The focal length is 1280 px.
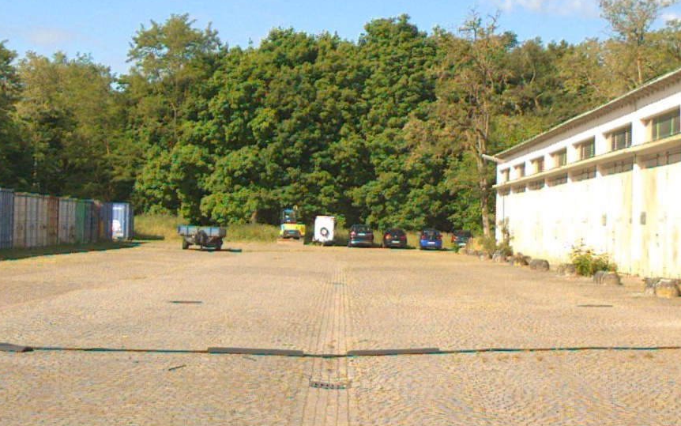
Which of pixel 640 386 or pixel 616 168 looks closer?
pixel 640 386

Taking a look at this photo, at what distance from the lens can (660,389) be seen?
12565mm

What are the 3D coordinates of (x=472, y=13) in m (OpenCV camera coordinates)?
(8.09, -11.66, 79.13)

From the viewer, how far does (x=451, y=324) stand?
20.5 meters

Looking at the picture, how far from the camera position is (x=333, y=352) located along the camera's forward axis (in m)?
16.8

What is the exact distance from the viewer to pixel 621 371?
557 inches

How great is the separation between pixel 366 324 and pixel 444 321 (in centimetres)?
148

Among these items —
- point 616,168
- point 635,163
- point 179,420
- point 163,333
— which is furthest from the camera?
point 616,168

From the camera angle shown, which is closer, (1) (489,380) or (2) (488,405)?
(2) (488,405)

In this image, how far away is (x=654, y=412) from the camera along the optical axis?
35.9 ft

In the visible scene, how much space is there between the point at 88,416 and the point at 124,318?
10.7 metres

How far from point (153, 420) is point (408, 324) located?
10987 mm

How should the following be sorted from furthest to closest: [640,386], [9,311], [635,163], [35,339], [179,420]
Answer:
[635,163], [9,311], [35,339], [640,386], [179,420]

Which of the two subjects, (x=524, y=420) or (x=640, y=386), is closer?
(x=524, y=420)

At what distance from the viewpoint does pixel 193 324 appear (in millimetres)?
19619

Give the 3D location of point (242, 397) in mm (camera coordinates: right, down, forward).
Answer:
(-913, 1640, 11817)

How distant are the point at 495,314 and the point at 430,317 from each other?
1350 mm

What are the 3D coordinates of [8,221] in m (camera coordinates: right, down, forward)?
(-14.52, 0.36, 55.11)

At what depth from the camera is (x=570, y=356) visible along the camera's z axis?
1578cm

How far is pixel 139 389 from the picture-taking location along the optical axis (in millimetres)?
12161

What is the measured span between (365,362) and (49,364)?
381 centimetres

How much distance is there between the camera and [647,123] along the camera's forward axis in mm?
41132

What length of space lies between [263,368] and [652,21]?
70.8 meters
